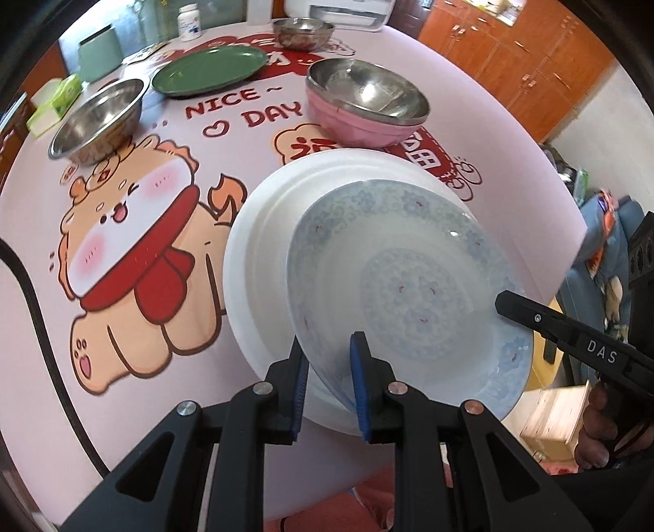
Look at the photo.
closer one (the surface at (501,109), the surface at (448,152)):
The surface at (448,152).
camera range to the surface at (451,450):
61 millimetres.
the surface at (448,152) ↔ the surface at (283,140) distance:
206 millimetres.
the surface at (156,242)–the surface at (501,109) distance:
732 millimetres.
